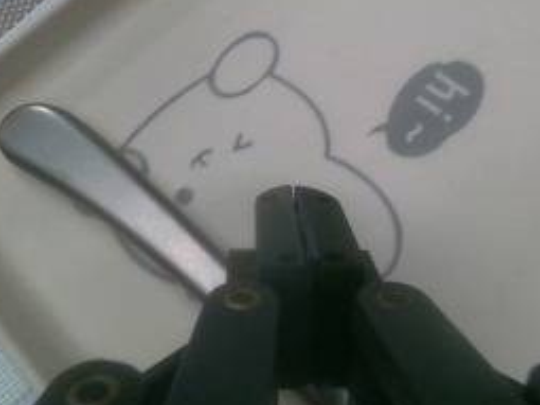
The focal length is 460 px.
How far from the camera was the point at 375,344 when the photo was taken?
0.210 ft

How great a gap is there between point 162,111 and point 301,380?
77 mm

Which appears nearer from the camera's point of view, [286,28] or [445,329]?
[445,329]

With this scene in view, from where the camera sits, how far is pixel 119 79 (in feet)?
0.398

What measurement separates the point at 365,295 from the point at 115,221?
0.067m

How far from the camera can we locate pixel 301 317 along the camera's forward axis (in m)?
0.075

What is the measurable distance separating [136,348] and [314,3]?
10.2cm

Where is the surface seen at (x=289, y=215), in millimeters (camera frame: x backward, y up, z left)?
(-90, -2, -4)

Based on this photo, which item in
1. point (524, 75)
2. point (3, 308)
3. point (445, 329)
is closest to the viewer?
point (445, 329)

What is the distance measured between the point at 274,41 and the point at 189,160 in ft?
0.131

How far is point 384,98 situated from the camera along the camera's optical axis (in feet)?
0.401

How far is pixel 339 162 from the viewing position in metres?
0.119

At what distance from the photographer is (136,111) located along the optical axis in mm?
120

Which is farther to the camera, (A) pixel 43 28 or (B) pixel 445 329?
(A) pixel 43 28

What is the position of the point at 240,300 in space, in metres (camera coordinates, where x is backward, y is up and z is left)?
(-0.070, -0.015, 0.005)

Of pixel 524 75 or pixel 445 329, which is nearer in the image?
pixel 445 329

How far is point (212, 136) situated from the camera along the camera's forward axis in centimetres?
11.9

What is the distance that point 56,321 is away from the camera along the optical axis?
0.108 m

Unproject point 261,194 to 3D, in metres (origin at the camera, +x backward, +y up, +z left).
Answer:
(-0.116, 0.002, 0.002)

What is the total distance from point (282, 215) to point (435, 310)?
3.3 centimetres

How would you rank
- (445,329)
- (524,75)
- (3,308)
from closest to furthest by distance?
(445,329) → (3,308) → (524,75)

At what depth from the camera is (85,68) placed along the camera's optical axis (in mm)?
121

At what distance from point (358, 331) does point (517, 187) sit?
0.241ft
